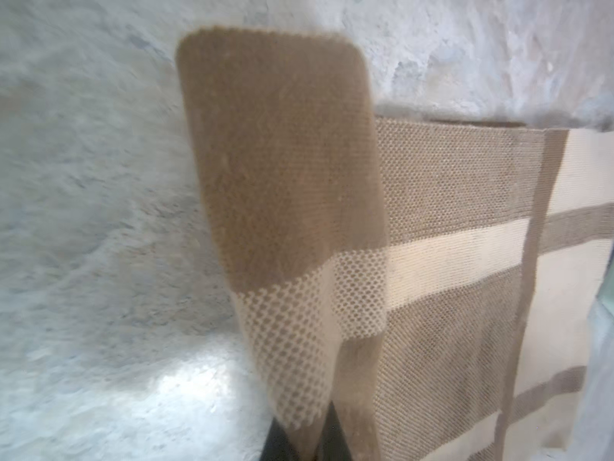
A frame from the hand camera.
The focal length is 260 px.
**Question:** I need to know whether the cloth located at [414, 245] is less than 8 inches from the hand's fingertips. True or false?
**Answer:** true

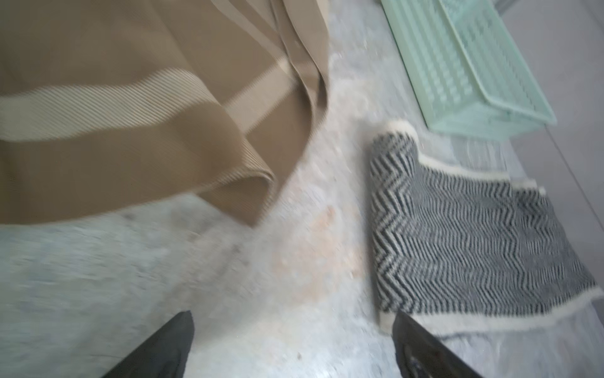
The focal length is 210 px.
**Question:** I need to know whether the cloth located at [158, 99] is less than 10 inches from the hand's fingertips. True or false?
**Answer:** true

